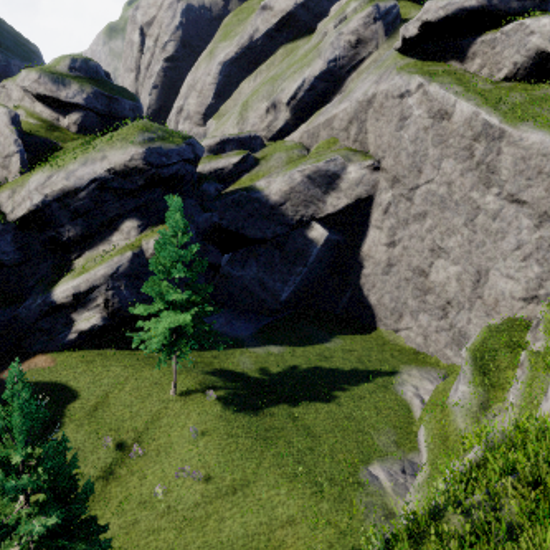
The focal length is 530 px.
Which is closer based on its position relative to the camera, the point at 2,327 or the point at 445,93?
the point at 445,93

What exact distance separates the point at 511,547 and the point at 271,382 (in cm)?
2183

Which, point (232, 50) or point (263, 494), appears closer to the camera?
point (263, 494)

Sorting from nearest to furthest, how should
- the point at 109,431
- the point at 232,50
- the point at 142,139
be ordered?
the point at 109,431, the point at 142,139, the point at 232,50

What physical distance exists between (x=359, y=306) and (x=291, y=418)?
560 inches

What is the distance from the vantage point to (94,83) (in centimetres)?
3897

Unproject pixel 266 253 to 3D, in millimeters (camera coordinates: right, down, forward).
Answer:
(-505, -1720, 38641)

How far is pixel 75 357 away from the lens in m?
32.1

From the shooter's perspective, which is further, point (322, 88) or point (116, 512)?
point (322, 88)

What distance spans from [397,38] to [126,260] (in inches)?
1313

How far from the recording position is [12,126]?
3356 cm

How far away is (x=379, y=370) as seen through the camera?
33.2 m

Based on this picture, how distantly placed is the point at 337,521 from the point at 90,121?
3091 centimetres

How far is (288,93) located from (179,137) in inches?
667

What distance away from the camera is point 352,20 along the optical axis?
152 feet

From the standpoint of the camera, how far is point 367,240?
127ft

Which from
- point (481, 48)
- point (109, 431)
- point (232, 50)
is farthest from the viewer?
point (232, 50)

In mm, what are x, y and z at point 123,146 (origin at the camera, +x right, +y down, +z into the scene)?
(-8590, -7463, 30115)

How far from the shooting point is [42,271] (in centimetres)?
3347

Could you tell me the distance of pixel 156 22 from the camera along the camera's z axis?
65.9 meters

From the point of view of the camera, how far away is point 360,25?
4621 centimetres

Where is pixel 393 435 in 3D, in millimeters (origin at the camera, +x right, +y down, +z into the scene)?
(6103, 7999, 27188)

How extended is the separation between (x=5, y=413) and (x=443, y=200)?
85.4ft
